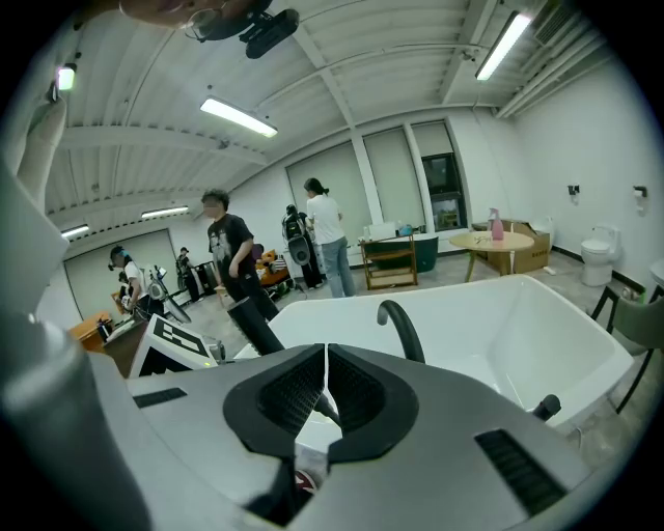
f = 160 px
| the surface at (265, 245) distance from viewpoint | 11.9 feet |
| the surface at (295, 318) distance from viewpoint | 3.1 feet |
| the surface at (268, 138) distance from viewpoint | 7.2 feet |
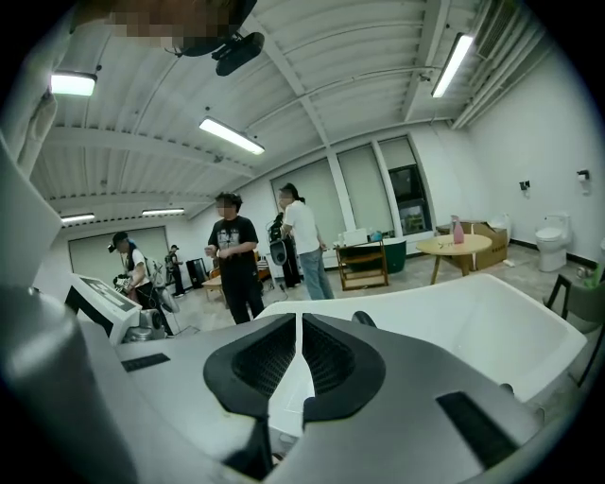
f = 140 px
| the black knob near (364, 319) distance from viewpoint | 0.8 feet |
| the surface at (373, 165) distance from viewpoint | 8.5 feet |
| the surface at (244, 142) distance from viewpoint | 5.7 feet |
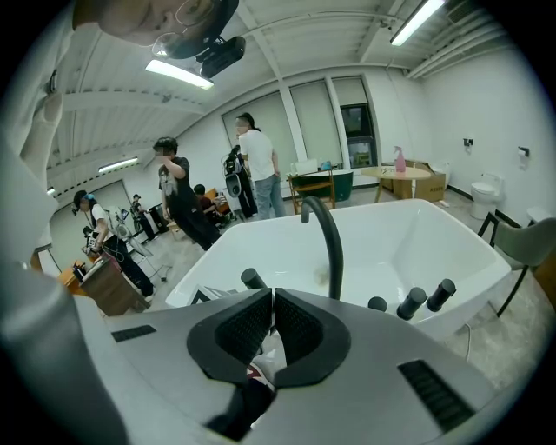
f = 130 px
| the tub near (392, 234) distance from viewpoint | 2.4 feet |
| the surface at (186, 143) distance from viewpoint | 9.5 feet |
| the surface at (321, 183) distance from viewpoint | 6.6 feet |
